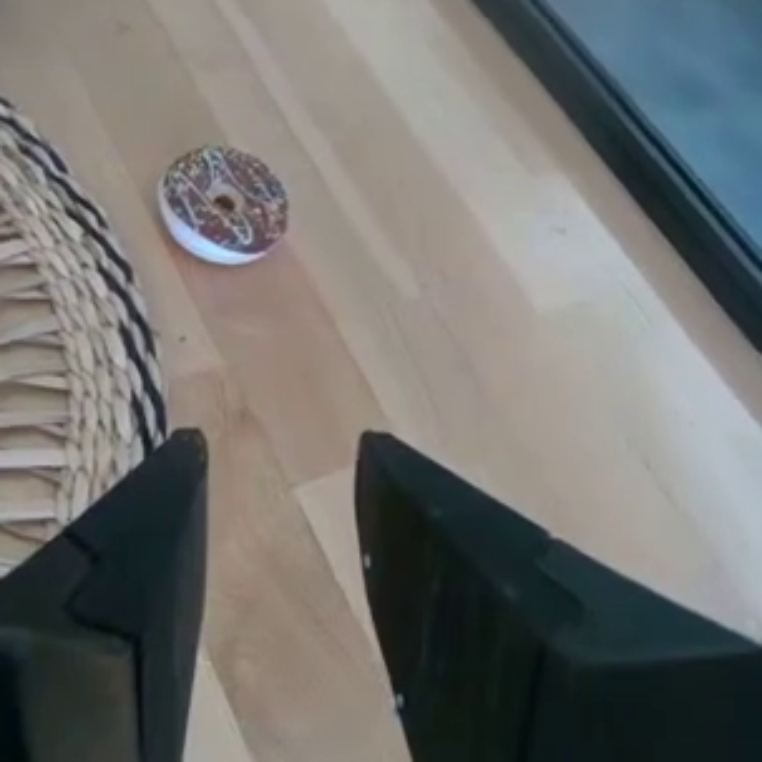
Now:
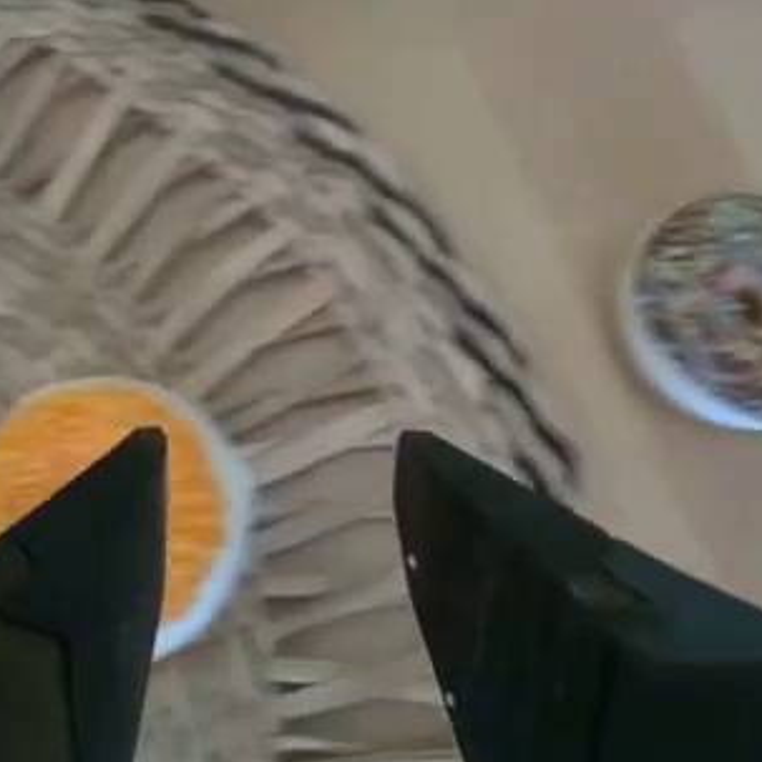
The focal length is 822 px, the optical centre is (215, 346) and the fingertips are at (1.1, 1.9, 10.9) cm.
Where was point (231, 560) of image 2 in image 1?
out of view
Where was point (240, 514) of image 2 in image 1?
out of view
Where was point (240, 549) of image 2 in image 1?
out of view
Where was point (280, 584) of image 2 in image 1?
out of view
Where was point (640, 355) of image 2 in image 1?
[167, 220]
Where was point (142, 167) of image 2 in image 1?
out of view
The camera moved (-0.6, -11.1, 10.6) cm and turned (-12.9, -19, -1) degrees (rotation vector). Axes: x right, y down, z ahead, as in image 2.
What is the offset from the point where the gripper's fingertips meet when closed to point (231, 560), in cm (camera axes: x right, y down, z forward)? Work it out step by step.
In image 1: out of view, so can't triangulate
Depth by eye ≈ 14.0 cm
Right of the camera = (x − centre x) × depth ÷ focal length = (231 − 215) × 14.0 ÷ 822 = 0.3 cm
Down from the camera = (y − centre y) × depth ÷ focal length = (560 − 346) × 14.0 ÷ 822 = 3.6 cm
Offset = (right, down, depth) − fingertips = (0.3, 3.6, 14.0) − (1.1, 1.9, 10.9) = (-0.8, 1.7, 3.1) cm
Would closing now pinch that exact spot? no
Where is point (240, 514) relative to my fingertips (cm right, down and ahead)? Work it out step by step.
In image 1: out of view, so can't triangulate
Depth by eye ≈ 14.5 cm
Right of the camera = (x − centre x) × depth ÷ focal length = (240 − 215) × 14.5 ÷ 822 = 0.4 cm
Down from the camera = (y − centre y) × depth ÷ focal length = (514 − 346) × 14.5 ÷ 822 = 3.0 cm
Offset = (right, down, depth) − fingertips = (0.4, 3.0, 14.5) − (1.1, 1.9, 10.9) = (-0.7, 1.1, 3.6) cm
Would closing now pinch that exact spot? no
